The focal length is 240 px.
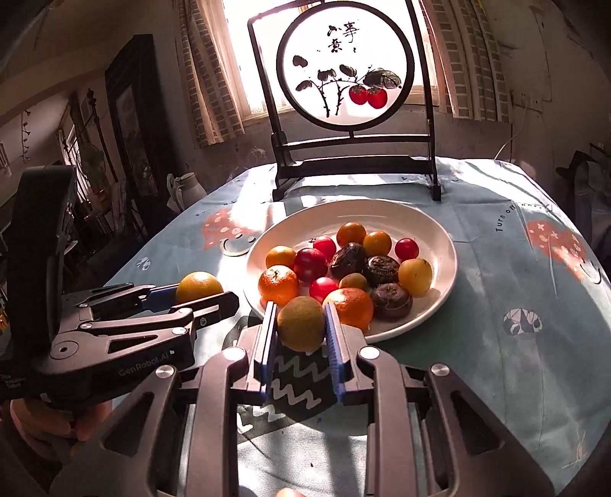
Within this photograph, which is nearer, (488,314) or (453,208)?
(488,314)

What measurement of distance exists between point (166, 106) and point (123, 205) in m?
0.858

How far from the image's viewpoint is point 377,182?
49.5cm

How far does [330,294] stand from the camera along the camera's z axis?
0.206m

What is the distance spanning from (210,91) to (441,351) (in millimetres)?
1371

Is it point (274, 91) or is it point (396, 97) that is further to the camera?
point (274, 91)

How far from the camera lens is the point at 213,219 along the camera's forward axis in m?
0.475

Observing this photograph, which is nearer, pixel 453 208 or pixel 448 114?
pixel 453 208

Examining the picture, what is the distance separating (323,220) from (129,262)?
1.407ft

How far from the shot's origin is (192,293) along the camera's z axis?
0.495 ft

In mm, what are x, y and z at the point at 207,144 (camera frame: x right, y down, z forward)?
(-484, -532, 1035)

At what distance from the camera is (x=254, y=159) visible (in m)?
1.135

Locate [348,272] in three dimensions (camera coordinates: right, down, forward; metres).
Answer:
(0.049, 0.024, 0.247)

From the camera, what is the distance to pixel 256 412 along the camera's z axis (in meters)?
0.166

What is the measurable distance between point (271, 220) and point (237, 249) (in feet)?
0.285

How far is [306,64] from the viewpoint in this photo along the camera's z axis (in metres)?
0.387

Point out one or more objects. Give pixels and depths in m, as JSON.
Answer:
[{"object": "plate", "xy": [443, 275], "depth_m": 0.218}, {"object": "green fruit", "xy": [301, 323], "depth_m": 0.104}]

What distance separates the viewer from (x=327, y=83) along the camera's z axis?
15.75 inches
